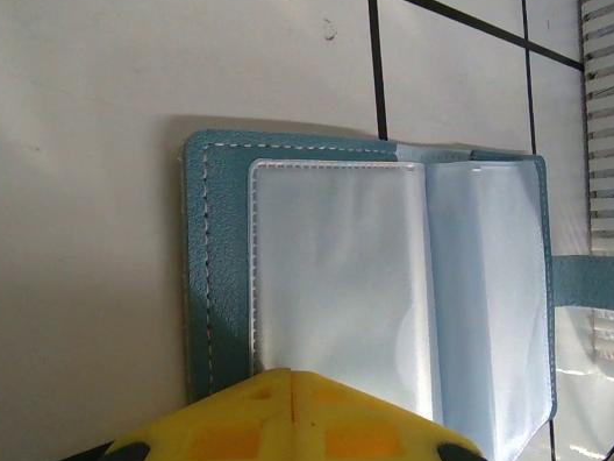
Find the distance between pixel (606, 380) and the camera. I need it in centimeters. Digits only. 24.9
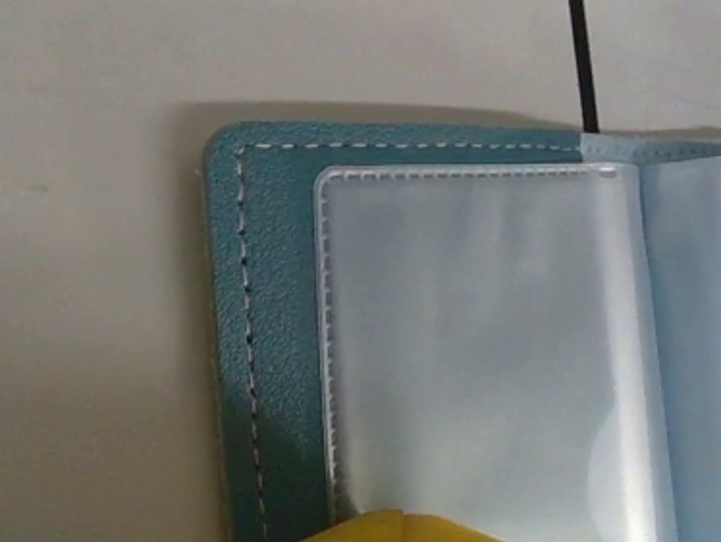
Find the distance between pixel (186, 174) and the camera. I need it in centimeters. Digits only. 8.8
